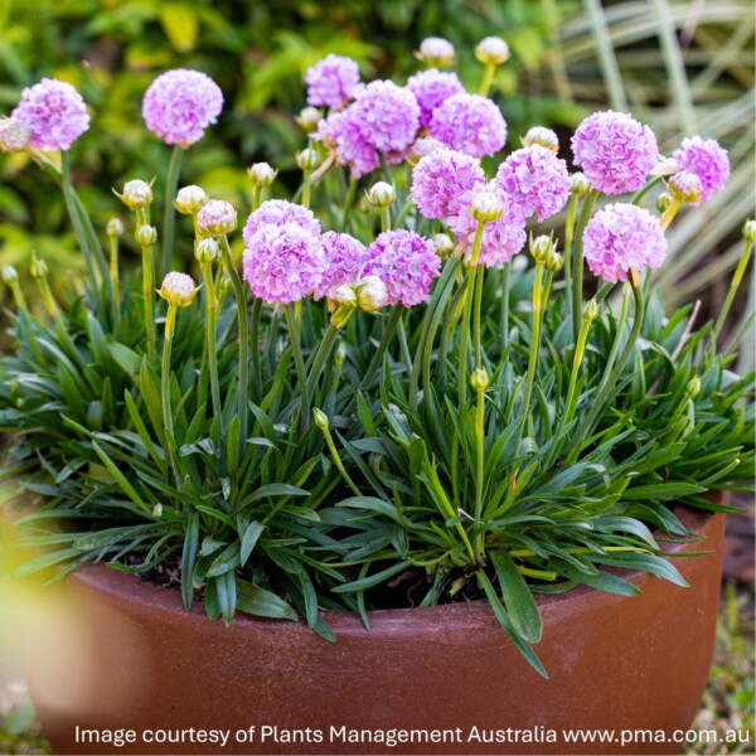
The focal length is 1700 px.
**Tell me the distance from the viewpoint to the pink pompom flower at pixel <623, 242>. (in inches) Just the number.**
30.4

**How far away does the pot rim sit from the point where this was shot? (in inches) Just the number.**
32.8

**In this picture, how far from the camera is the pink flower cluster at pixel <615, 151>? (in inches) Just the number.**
31.4

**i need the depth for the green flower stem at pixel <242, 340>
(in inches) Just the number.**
32.5

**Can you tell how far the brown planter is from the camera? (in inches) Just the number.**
32.6

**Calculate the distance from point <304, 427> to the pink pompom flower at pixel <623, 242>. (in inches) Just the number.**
7.8

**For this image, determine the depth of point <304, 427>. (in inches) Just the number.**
34.2

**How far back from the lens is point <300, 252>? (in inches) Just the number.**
29.9

